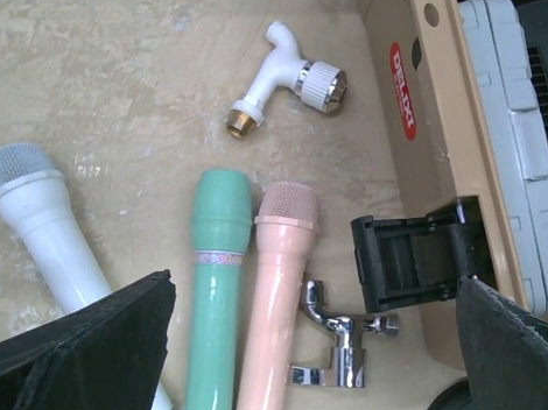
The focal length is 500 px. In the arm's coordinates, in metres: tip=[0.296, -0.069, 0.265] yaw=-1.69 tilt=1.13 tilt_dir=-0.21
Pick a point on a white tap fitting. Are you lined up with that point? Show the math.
White tap fitting: pixel (283, 77)
Where the gripper would land if lowered vertically: (270, 321)
Offset right in the image ≈ 0.003 m
Offset up in the image ≈ 0.198 m
Image right, in the arm's axes = (cos(yaw), sin(yaw)) = (cos(-1.69), sin(-1.69)) = (-0.119, -0.993)
Image up, in the arm's axes = (-sin(yaw), cos(yaw)) = (0.993, -0.119)
Move = offset right * image right + offset up * image up = 0.003 * (-0.119, -0.993) + 0.198 * (0.993, -0.119) = (0.196, -0.027) m
New position = tip + move = (0.296, -0.069) + (0.196, -0.027) = (0.492, -0.096) m
Length of the move = sqrt(0.196^2 + (-0.027)^2) = 0.198 m
Lined up (within 0.02 m)? 0.198 >= 0.02, so no
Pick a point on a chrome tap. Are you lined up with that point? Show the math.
Chrome tap: pixel (342, 339)
Where the gripper would land if lowered vertically: (270, 321)
Offset right in the image ≈ 0.055 m
Offset up in the image ≈ -0.012 m
Image right, in the arm's axes = (cos(yaw), sin(yaw)) = (cos(-1.69), sin(-1.69)) = (-0.119, -0.993)
Image up, in the arm's axes = (-sin(yaw), cos(yaw)) = (0.993, -0.119)
Move = offset right * image right + offset up * image up = 0.055 * (-0.119, -0.993) + (-0.012) * (0.993, -0.119) = (-0.018, -0.053) m
New position = tip + move = (0.296, -0.069) + (-0.018, -0.053) = (0.278, -0.122) m
Length of the move = sqrt((-0.018)^2 + (-0.053)^2) = 0.056 m
Lined up (within 0.02 m)? 0.056 >= 0.02, so no
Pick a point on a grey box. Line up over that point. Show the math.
Grey box: pixel (517, 141)
Where the gripper would land if lowered vertically: (270, 321)
Offset right in the image ≈ 0.131 m
Offset up in the image ≈ 0.098 m
Image right, in the arm's axes = (cos(yaw), sin(yaw)) = (cos(-1.69), sin(-1.69)) = (-0.119, -0.993)
Image up, in the arm's axes = (-sin(yaw), cos(yaw)) = (0.993, -0.119)
Move = offset right * image right + offset up * image up = 0.131 * (-0.119, -0.993) + 0.098 * (0.993, -0.119) = (0.082, -0.142) m
New position = tip + move = (0.296, -0.069) + (0.082, -0.142) = (0.378, -0.211) m
Length of the move = sqrt(0.082^2 + (-0.142)^2) = 0.164 m
Lined up already (within 0.02 m)? 0.164 >= 0.02, so no
